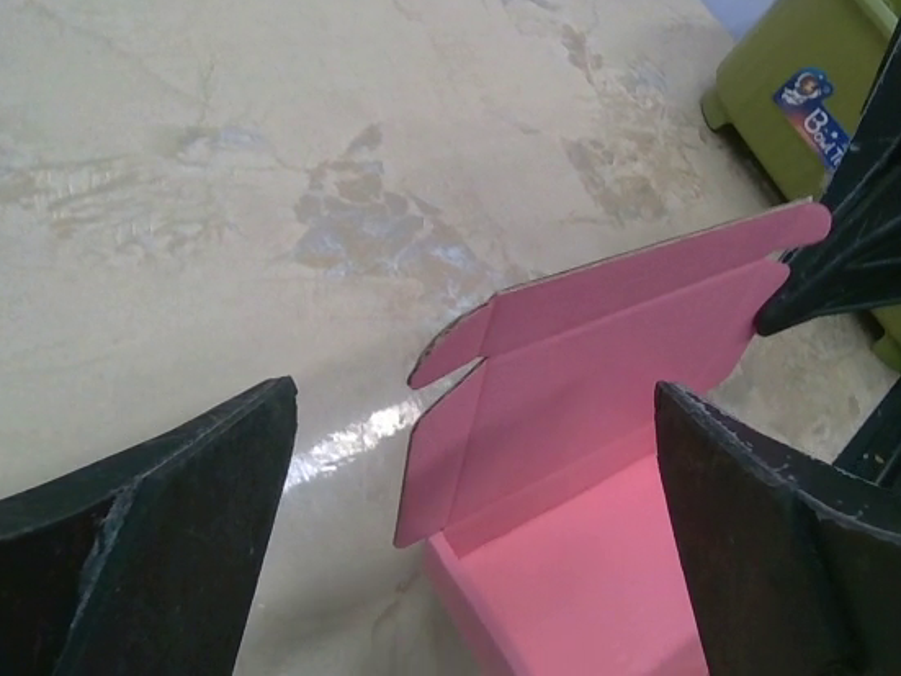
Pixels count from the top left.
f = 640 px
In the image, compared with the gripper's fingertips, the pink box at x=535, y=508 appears lower.
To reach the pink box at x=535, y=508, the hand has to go right.
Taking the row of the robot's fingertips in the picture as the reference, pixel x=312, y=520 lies below it.
